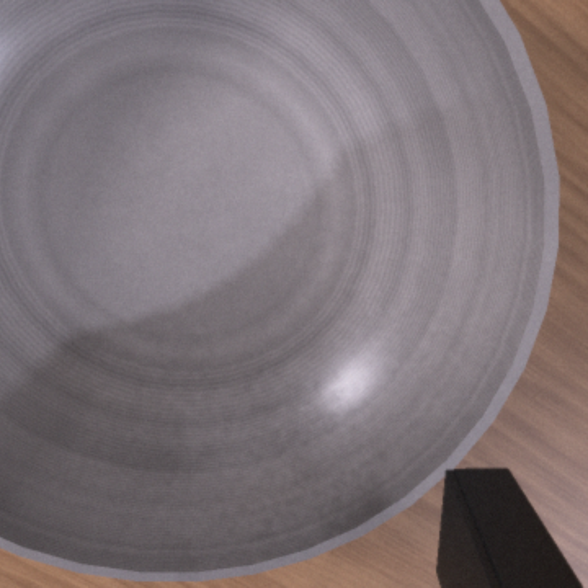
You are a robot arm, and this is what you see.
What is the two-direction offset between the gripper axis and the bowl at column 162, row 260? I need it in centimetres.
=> left: 2.1 cm; up: 1.7 cm
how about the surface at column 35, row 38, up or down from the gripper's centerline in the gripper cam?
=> up
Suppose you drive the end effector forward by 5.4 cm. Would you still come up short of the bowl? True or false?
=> true
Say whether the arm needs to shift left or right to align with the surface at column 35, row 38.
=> left
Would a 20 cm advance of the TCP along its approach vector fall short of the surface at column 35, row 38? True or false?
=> false
